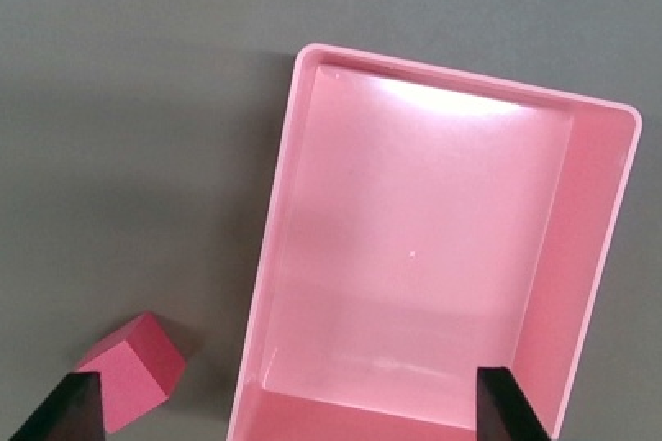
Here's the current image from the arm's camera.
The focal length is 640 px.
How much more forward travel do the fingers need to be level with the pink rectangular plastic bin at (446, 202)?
About 37.1 cm.

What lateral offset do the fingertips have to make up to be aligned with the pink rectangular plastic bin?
Roughly 11.2 cm to the right.

